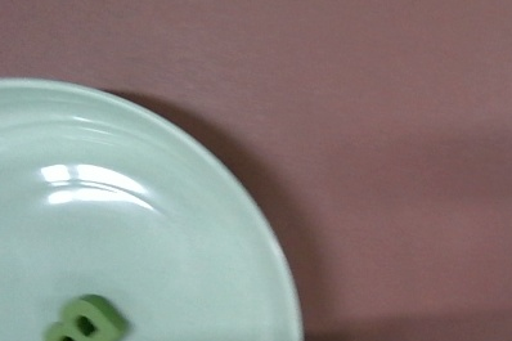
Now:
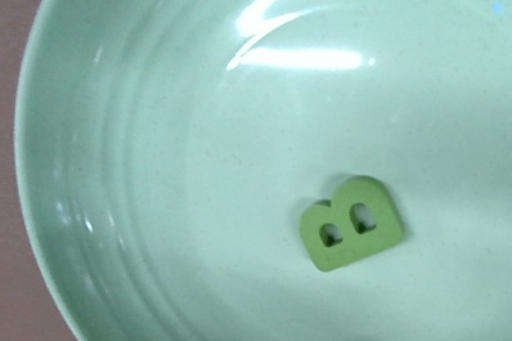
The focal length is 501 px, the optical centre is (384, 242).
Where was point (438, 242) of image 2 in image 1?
[154, 328]
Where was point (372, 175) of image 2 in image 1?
[92, 293]
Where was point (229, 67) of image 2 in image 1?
out of view
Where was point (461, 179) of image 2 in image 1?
[152, 280]
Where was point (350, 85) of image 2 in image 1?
[55, 237]
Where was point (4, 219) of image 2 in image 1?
out of view
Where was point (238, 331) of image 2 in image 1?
out of view
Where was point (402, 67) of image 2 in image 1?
[85, 216]
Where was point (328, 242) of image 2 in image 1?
out of view
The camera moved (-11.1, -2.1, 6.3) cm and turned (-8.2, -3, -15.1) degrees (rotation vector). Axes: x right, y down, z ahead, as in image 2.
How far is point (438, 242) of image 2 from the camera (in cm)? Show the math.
Same point in image 1: (154, 328)
Lens distortion: small
Without the rotation = (154, 328) rotated by (8.2, 3, 15.1) degrees = (181, 198)
Shift in x = 181 - 438 = -257 px
Pixels from centre = 181 - 384 = -203 px
Depth = (focal length * move right - pixels from centre * move ahead) / shift = (501 * (-11.1) - (-203) * 6.3) / (-257) = (-5561.1 - (-1278.9)) / (-257) = -4282.2 / (-257) = 16.7 cm
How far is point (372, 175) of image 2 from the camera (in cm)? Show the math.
Same point in image 1: (92, 293)
Lens distortion: small
Without the rotation = (92, 293) rotated by (8.2, 3, 15.1) degrees = (130, 149)
Shift in x = 130 - 372 = -242 px
Pixels from centre = 130 - 384 = -254 px
Depth = (focal length * move right - pixels from centre * move ahead) / shift = (501 * (-11.1) - (-254) * 6.3) / (-242) = (-5561.1 - (-1600.2)) / (-242) = -3960.9 / (-242) = 16.4 cm
